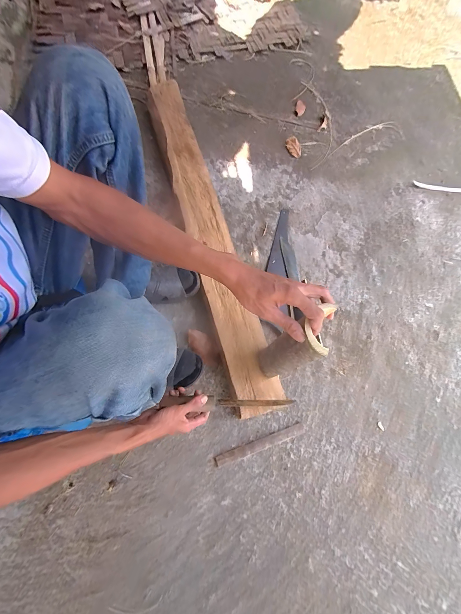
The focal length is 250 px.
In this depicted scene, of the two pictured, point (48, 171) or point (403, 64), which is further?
point (403, 64)

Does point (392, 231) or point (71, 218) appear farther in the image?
point (392, 231)

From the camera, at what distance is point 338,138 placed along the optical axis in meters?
0.922

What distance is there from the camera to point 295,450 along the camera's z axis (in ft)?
2.014

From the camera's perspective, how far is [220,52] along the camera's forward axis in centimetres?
99.9

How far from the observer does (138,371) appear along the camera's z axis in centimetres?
21.0

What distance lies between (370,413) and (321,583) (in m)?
0.371

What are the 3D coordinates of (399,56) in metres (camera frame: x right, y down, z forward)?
(0.725, -1.074, 1.080)

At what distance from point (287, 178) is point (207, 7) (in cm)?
84.6

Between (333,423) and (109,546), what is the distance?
0.567m

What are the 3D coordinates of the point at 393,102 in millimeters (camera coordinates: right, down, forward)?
(647, -817, 1004)

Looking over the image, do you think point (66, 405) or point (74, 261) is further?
point (74, 261)

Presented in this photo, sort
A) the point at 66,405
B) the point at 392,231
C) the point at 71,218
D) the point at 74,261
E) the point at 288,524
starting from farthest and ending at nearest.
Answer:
the point at 392,231
the point at 288,524
the point at 74,261
the point at 71,218
the point at 66,405

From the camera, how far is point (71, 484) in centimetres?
55.7

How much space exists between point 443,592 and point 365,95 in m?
1.532

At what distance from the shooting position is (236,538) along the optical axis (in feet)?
1.802

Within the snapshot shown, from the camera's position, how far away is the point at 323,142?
3.024 ft

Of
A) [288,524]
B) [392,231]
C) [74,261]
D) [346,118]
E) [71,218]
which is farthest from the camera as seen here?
[346,118]

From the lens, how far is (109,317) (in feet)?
0.671

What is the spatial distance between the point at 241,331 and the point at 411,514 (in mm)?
574

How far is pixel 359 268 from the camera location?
30.63 inches

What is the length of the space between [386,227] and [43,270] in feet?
3.068

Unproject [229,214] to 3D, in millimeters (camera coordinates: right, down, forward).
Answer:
(-4, -300, 815)
